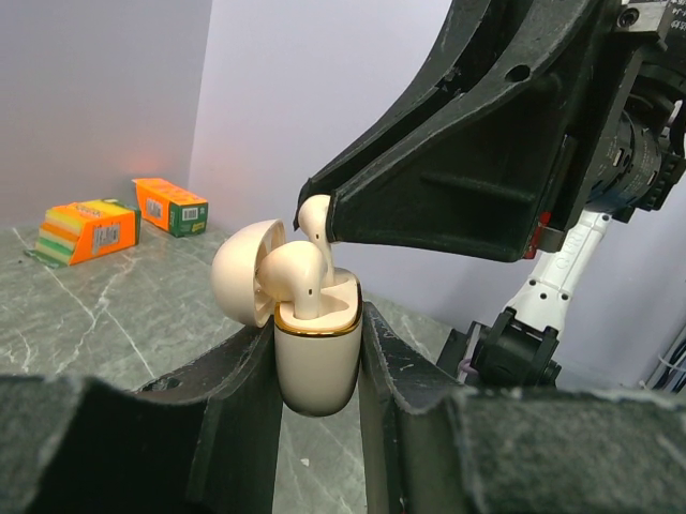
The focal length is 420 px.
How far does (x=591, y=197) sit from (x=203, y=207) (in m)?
0.758

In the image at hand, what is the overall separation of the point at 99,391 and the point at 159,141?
957 mm

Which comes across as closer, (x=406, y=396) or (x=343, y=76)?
(x=406, y=396)

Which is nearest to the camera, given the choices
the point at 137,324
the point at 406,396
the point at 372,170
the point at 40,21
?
the point at 406,396

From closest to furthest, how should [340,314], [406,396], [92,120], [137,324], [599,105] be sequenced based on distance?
[406,396] < [340,314] < [599,105] < [137,324] < [92,120]

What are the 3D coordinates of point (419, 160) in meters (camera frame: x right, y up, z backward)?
(0.024, 0.031, -0.131)

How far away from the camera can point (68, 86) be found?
2.256 ft

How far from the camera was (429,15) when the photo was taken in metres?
0.697

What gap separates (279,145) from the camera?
2.860 ft

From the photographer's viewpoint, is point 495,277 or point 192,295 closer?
point 192,295

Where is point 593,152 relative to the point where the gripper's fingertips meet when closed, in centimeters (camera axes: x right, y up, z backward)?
(9.8, 5.7, -0.2)

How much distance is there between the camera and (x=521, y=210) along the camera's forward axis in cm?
15.2

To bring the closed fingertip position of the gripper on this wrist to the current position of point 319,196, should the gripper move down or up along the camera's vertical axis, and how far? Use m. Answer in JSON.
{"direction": "up", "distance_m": 0.037}

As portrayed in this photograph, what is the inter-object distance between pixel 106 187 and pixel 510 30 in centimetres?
85.0

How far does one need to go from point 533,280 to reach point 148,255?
0.607 m

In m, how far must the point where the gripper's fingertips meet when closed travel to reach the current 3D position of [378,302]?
0.643

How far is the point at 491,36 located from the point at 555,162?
56 mm

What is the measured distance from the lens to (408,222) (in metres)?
0.137

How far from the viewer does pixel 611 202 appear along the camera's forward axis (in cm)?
22.0

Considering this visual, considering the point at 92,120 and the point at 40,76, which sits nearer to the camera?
the point at 40,76

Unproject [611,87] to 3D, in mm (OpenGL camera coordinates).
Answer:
(95, 61, -146)

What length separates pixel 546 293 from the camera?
0.459 m

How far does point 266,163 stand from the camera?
0.894 metres

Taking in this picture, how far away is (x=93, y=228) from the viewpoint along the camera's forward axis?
2.121ft

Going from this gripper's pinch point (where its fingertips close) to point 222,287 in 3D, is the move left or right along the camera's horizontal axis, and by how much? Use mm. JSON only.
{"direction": "left", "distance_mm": 22}

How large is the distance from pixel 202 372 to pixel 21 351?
1.615 ft

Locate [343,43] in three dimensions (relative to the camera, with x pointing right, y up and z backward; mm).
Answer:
(4, 398, -766)
